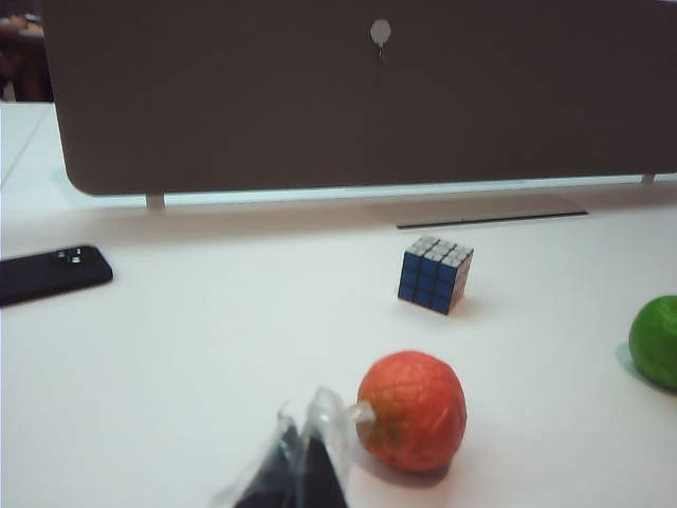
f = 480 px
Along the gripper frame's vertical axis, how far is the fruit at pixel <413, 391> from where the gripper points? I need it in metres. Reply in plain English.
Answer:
The gripper should go 0.133 m down.
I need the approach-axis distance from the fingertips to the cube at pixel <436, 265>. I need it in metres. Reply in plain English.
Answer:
0.352 m more.
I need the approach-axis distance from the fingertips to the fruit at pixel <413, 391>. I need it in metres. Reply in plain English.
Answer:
0.150 m more.
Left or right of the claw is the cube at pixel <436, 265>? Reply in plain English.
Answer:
Right for the cube at pixel <436, 265>.
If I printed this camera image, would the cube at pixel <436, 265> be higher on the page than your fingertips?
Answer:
Yes.
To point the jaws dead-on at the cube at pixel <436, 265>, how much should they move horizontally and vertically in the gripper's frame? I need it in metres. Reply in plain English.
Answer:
Go 0.095 m right and 0.162 m down.
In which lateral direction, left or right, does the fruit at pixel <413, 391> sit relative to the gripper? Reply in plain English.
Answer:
Looks like right.
